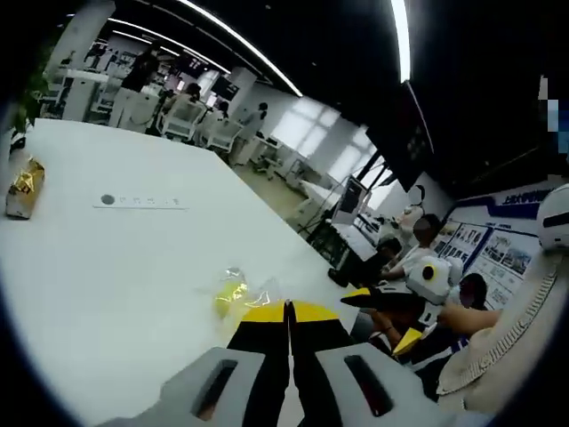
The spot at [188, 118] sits 7 feet from the camera.
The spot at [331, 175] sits 16 feet from the camera.
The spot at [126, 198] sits 1 foot from the camera.
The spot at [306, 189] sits 7 feet from the camera.
